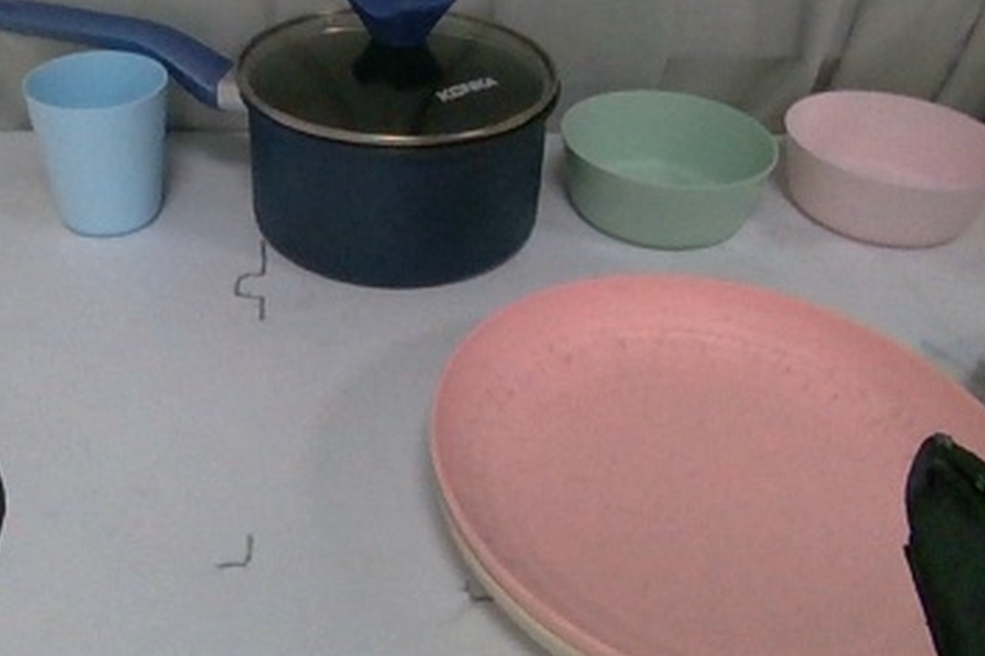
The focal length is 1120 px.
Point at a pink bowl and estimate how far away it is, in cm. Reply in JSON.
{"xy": [922, 149], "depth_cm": 66.5}
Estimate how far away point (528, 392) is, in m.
0.479
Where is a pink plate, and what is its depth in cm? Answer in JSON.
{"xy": [673, 456], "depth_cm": 45.7}
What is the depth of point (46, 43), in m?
0.665
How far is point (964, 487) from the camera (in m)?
0.092
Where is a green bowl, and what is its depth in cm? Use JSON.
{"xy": [643, 143], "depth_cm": 67.7}
